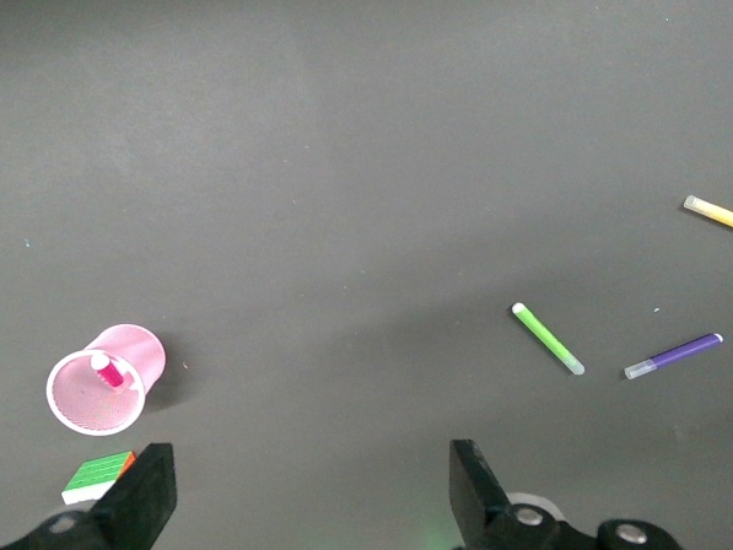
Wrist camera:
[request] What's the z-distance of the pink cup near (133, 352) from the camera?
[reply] 19.1 inches.
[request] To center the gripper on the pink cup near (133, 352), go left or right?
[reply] Left!
